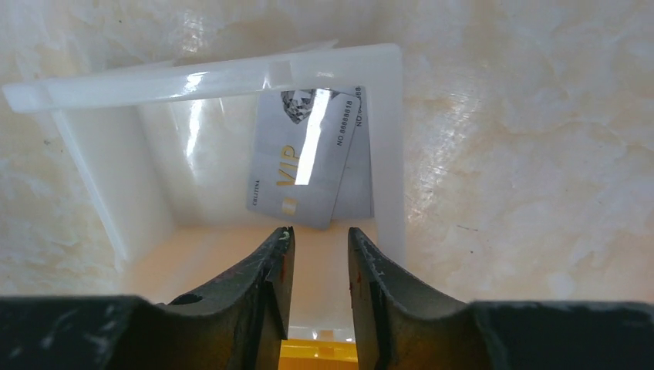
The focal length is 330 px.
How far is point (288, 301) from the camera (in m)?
0.14
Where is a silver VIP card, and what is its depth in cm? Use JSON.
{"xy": [305, 117], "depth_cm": 18.1}
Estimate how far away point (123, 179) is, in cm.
19.3
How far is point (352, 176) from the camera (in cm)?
19.1
